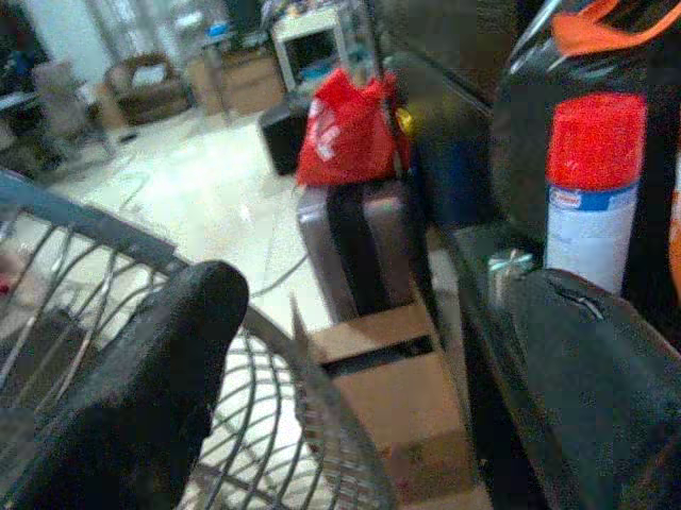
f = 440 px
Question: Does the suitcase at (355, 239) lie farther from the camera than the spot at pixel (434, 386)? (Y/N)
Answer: Y

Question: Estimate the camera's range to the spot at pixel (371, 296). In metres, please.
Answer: 0.97

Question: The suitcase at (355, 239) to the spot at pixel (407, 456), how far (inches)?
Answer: 16

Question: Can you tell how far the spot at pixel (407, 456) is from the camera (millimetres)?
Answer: 711

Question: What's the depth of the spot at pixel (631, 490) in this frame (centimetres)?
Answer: 6

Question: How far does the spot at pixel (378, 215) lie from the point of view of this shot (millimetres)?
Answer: 871

